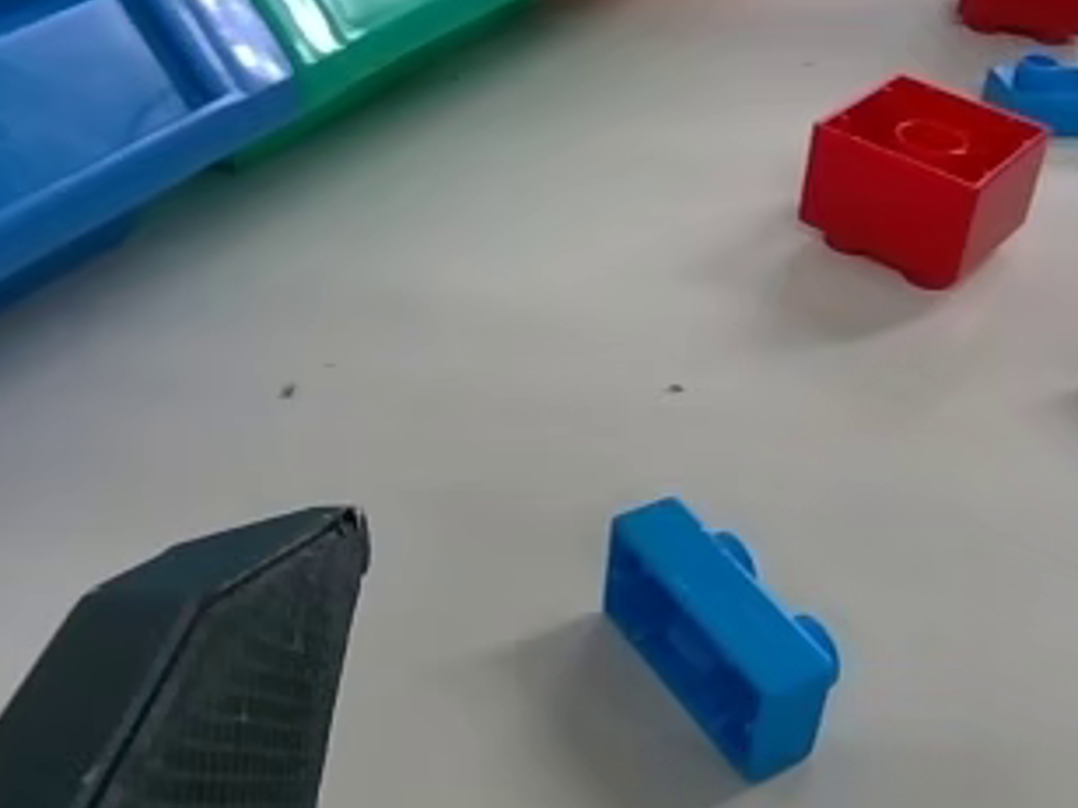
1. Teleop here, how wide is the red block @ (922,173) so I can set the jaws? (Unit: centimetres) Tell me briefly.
Just about 4.1 centimeters.
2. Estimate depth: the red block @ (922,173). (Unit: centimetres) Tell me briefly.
It's roughly 23.0 centimeters from the lens.
